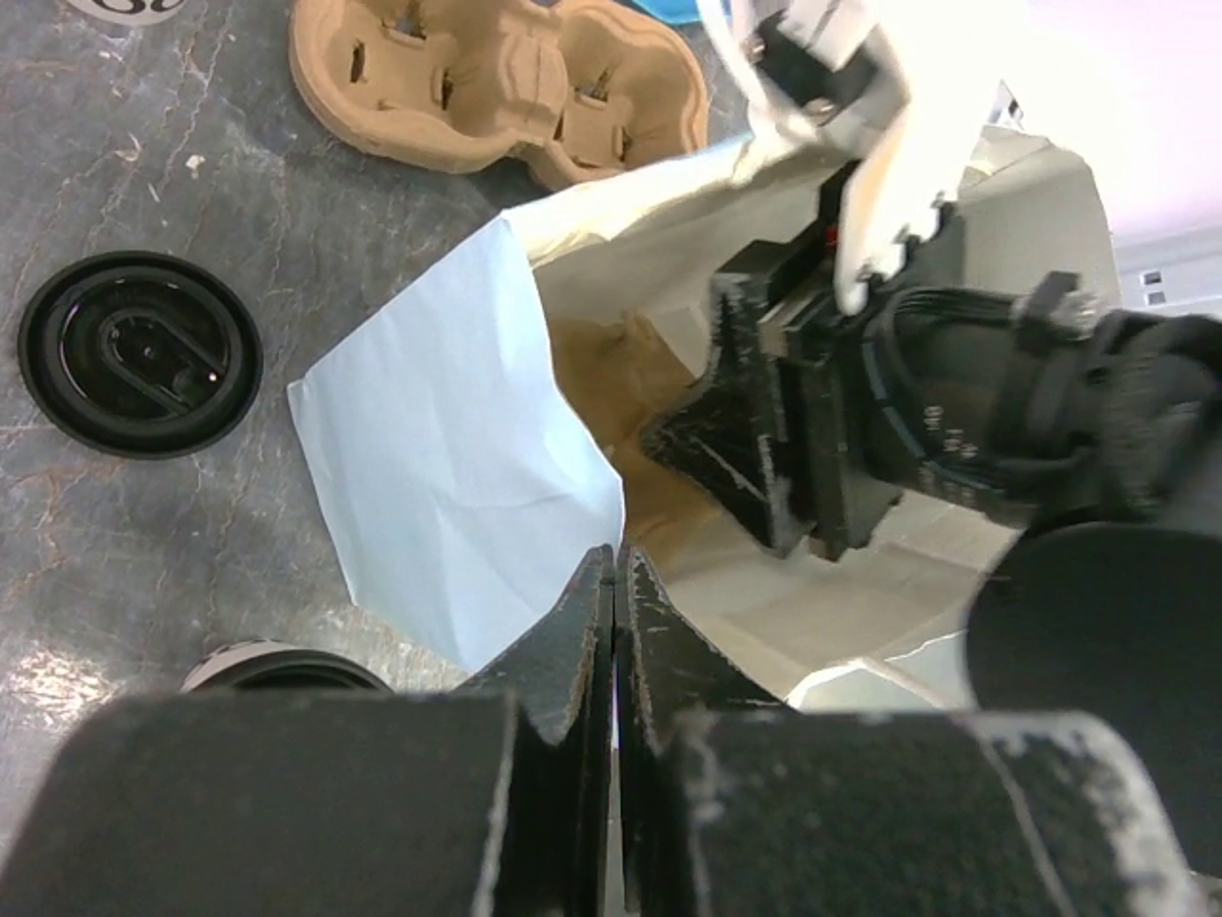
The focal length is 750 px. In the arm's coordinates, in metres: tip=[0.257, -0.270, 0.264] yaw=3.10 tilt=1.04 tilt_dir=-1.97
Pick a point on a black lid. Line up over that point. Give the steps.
Black lid: pixel (138, 348)
Going straight down, the gripper lands at: (354, 524)
Gap right in the picture ≈ -0.093 m
Gap up in the picture ≈ 0.075 m
Picture right, in the arm's axes = (cos(yaw), sin(yaw)) = (cos(3.10), sin(3.10)) = (-0.999, 0.042)
Picture up, in the arm's axes = (-sin(yaw), cos(yaw)) = (-0.042, -0.999)
Move = gap right × picture right + gap up × picture up = -0.093 × (-0.999, 0.042) + 0.075 × (-0.042, -0.999) = (0.090, -0.079) m
New position = tip + move = (0.257, -0.270) + (0.090, -0.079) = (0.347, -0.349) m
Length of the move = √(0.090² + (-0.079)²) = 0.120 m
Lined up before the move (within 0.02 m)? 0.120 ≥ 0.02, so no
